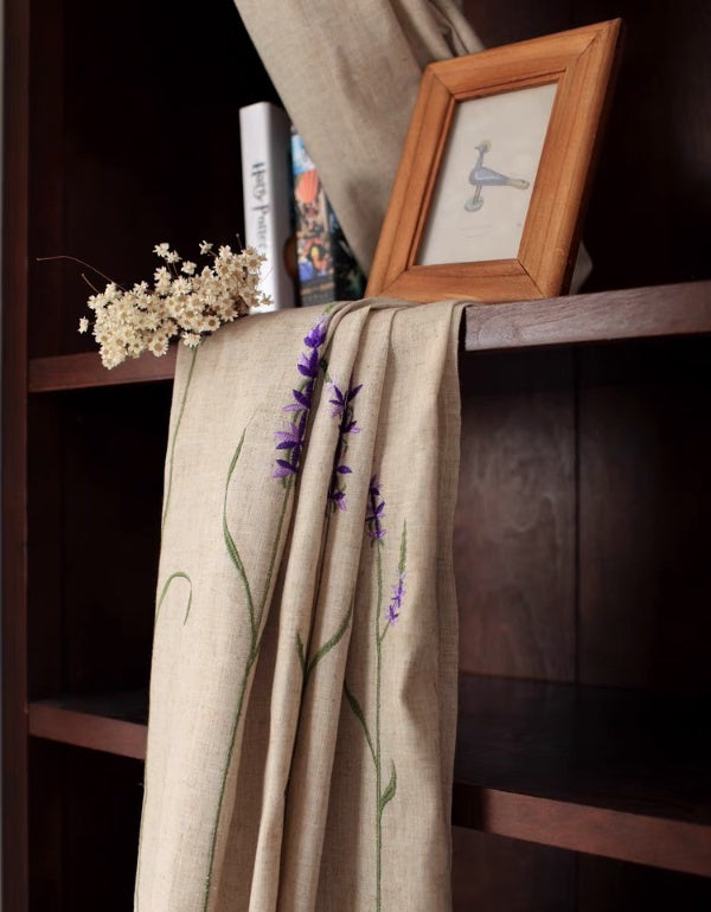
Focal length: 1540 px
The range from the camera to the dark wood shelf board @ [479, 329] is 1.3 m.
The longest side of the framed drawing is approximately 0.3 m.
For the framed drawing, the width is 0.2 m.
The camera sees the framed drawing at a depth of 1.5 m.
